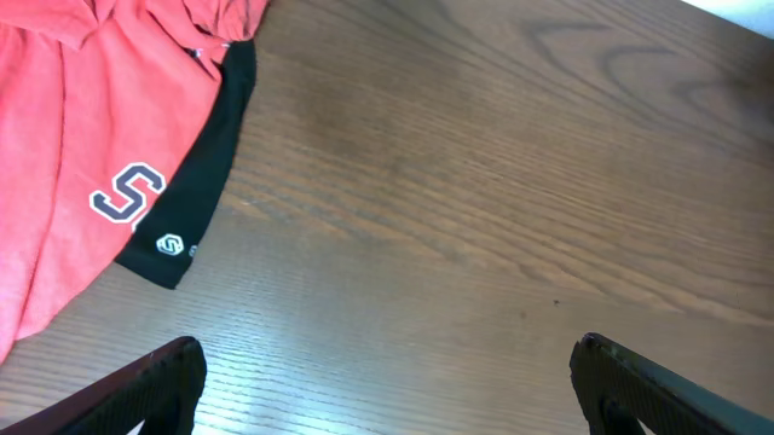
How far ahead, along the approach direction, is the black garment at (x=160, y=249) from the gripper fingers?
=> 19.6 cm along the approach axis.
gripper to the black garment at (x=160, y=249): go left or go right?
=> The answer is left.
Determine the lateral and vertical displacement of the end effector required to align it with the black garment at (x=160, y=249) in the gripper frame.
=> You'd move 18.2 cm left and 8.7 cm down.
